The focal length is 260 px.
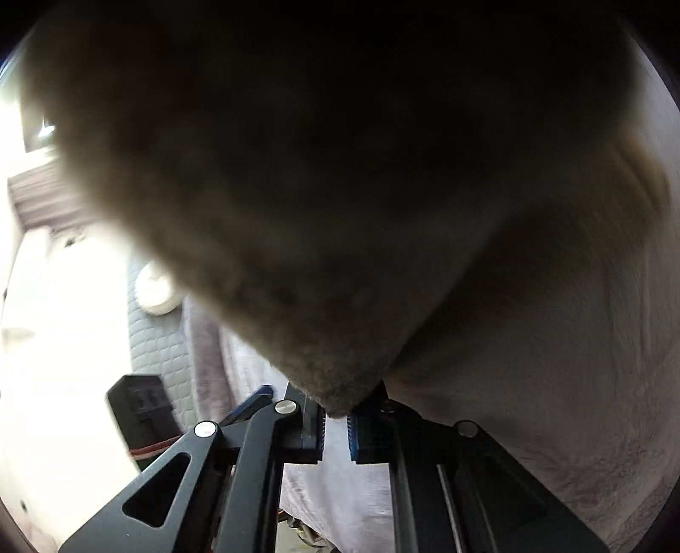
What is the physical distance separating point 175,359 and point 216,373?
0.798 m

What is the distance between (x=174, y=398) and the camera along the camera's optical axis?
1097 millimetres

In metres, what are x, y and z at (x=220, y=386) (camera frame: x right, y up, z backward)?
(-0.314, -0.267, -0.638)

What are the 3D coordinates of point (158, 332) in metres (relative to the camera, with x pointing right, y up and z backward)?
(-1.017, -0.247, -1.247)

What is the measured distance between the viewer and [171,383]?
3.713 feet

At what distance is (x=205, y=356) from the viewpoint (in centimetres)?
62.3

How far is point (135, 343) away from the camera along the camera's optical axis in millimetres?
1196

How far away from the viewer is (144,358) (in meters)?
1.164

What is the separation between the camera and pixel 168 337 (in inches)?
49.13

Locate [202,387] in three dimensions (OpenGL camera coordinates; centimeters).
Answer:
(-36.6, -27.3, -62.4)

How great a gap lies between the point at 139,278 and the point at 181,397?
2.511 feet

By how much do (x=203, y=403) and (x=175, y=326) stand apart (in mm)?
854

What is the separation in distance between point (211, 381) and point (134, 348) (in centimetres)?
101.5

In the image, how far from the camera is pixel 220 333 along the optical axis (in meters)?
0.633

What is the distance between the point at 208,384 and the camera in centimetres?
62.8

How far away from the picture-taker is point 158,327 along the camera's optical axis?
1.262m
